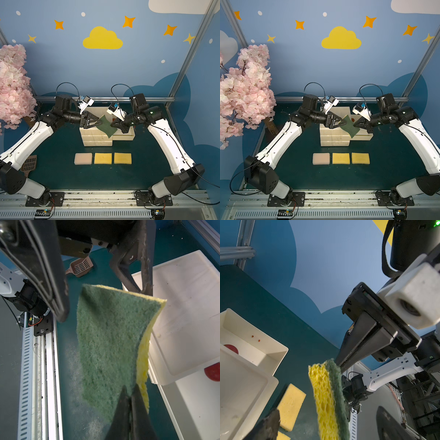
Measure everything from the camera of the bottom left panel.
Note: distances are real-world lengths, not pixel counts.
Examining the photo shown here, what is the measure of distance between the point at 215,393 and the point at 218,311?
26.1 centimetres

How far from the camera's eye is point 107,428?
14.24 inches

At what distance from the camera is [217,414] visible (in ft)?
0.997

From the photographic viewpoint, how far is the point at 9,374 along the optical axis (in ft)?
1.632

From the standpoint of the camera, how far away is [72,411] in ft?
1.325

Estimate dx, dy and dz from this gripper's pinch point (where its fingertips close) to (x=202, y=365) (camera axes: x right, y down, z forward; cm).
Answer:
(12.5, 0.4, 7.4)

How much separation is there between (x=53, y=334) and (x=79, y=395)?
0.237 m

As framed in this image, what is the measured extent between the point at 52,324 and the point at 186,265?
0.500 m

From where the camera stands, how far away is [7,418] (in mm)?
442

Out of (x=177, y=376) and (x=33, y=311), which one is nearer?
(x=177, y=376)

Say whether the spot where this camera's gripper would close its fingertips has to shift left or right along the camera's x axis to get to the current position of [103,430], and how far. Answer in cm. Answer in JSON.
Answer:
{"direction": "left", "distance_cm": 3.0}

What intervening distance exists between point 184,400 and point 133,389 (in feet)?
1.143

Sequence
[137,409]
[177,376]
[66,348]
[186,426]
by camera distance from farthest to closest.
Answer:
[66,348] > [186,426] > [177,376] > [137,409]

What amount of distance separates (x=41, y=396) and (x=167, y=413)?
39.1 centimetres

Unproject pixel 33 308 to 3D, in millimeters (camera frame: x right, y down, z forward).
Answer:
(-280, -77, 503)

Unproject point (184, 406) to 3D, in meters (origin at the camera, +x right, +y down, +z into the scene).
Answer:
(0.210, 0.199, 0.330)

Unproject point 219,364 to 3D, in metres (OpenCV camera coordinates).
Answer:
(0.188, 0.055, 0.189)

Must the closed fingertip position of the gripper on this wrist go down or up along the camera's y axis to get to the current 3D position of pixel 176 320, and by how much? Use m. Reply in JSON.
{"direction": "up", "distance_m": 0.062}

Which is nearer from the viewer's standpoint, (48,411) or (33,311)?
(48,411)

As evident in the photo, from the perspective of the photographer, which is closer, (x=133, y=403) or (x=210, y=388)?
(x=133, y=403)

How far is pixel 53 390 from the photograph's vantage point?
44.0 centimetres

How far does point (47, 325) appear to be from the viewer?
1.726ft

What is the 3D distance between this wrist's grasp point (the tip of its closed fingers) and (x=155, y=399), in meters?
0.319

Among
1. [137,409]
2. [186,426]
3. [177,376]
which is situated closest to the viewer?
[137,409]

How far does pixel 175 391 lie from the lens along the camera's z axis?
1.140 ft

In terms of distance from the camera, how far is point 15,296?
17.44 inches

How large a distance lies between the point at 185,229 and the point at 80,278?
2.006 feet
